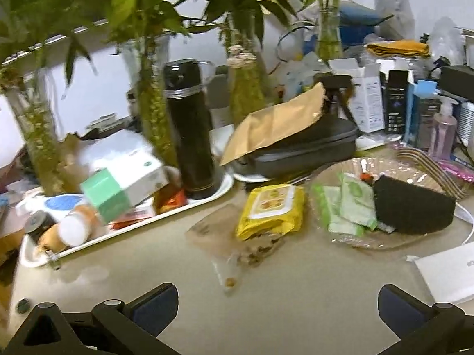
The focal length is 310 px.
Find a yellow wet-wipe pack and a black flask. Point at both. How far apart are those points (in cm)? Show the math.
Yellow wet-wipe pack: at (273, 209), depth ≈ 42.1 cm
Black flask: at (182, 76), depth ≈ 41.1 cm
Difference across the image ≈ 24.1 cm
Depth difference = 42.1 - 41.1 = 1.0 cm
Total distance = √(difference across the image² + depth difference²) = √(24.1² + 1.0²) = 24.1 cm
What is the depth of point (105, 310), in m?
0.081
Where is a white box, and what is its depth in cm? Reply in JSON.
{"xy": [366, 104], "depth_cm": 65.0}
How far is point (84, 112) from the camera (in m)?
0.913
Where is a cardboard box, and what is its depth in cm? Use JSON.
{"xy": [134, 176], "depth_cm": 44.7}
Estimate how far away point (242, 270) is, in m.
0.399
